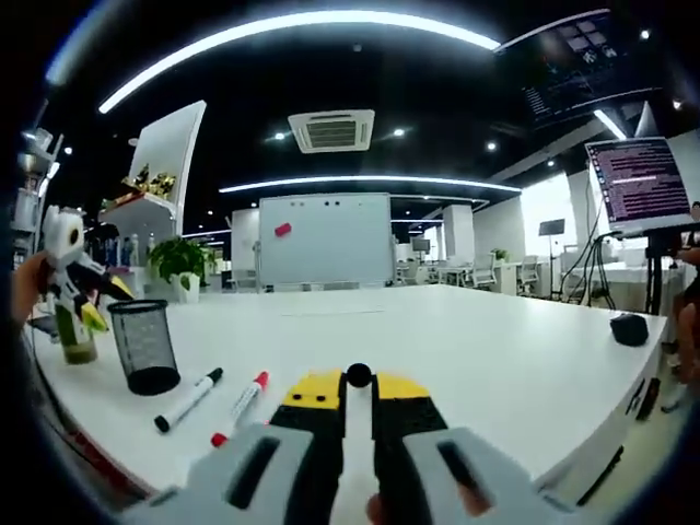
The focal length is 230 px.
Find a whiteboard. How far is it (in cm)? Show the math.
Pixel: (339, 240)
Endpoints: (261, 240), (391, 237)
Size in the image = sqrt((391 - 261)^2 + (240 - 237)^2) = 130 px
Physical size ≈ 87.1 cm
Distance from the camera = focal length * physical size / size in the image = 230 * 87.1 / 130 = 154.1 cm
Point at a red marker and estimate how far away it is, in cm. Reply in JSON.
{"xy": [256, 387], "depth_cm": 18.5}
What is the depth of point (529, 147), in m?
3.092
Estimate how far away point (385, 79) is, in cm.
202.6
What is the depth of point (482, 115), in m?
2.519
